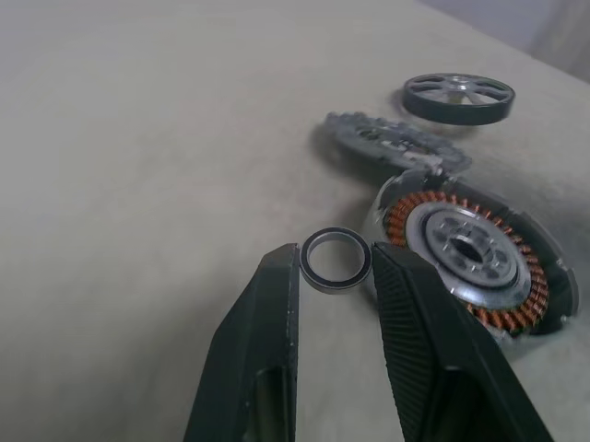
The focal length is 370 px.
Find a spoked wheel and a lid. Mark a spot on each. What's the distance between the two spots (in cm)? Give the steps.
Spoked wheel: pixel (449, 98), depth ≈ 22.0 cm
Lid: pixel (439, 152), depth ≈ 18.1 cm
Difference in the image plane ≈ 4.6 cm
Depth difference = 22.0 − 18.1 = 3.9 cm
Straight-line distance = √(difference in the image plane² + depth difference²) = √(4.6² + 3.9²) = 6.0 cm
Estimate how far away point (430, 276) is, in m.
0.072
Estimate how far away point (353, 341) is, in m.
0.109
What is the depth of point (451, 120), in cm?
20.7
